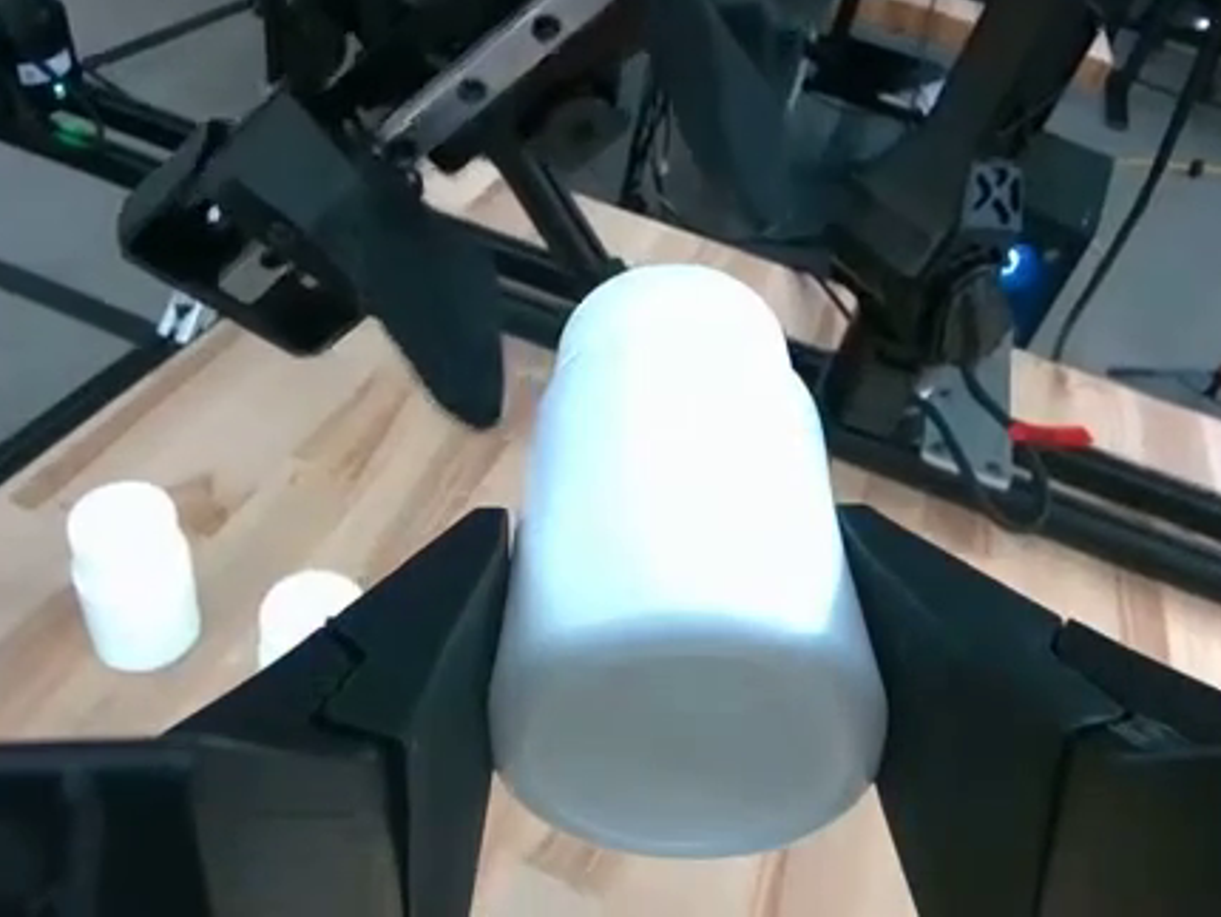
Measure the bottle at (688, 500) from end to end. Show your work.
Real size: about 7.3 cm
Endpoints: (688, 265), (688, 855)
Size in pixels = 855 - 265 = 590 px
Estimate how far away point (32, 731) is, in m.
0.341
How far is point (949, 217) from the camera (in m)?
0.428
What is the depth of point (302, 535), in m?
0.429
